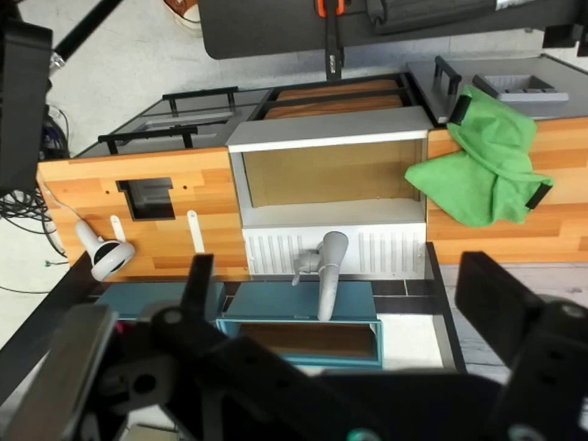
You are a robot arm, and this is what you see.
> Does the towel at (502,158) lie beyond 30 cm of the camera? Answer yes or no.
Yes.
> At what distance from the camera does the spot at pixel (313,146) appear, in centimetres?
81.2
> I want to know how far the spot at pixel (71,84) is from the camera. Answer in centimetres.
141.8
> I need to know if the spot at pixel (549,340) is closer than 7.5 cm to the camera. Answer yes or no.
No.
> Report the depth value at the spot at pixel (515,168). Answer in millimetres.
703
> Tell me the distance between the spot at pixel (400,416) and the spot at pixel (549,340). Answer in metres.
0.042
